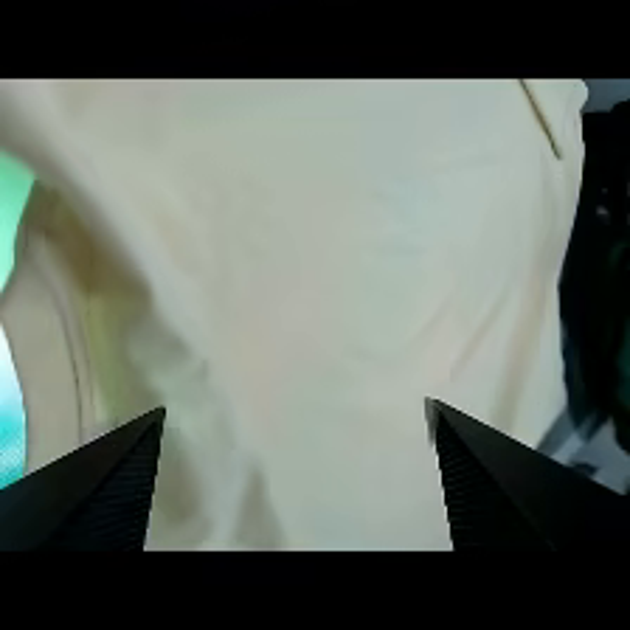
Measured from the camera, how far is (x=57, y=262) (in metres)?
0.276

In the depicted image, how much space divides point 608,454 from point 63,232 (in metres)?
0.897

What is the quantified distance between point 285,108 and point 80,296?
156 mm

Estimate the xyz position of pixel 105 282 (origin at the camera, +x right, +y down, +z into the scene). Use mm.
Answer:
(-81, -19, 291)

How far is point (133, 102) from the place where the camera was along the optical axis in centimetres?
29.2

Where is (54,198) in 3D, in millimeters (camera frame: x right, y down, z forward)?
(-96, -51, 271)

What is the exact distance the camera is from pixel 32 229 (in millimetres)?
265

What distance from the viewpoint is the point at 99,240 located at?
0.282 metres

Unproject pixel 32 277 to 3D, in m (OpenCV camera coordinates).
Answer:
(-0.103, -0.019, 0.267)

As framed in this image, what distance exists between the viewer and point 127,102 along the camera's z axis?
290mm

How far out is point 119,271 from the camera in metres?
0.290

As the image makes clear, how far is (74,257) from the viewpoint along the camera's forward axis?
28.2cm

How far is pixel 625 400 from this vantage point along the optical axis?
894 mm

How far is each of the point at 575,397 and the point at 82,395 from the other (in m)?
0.699

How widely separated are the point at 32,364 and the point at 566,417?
709 millimetres

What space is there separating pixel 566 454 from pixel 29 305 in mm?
741

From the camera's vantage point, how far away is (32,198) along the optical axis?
26.3 centimetres

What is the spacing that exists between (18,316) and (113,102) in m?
0.098
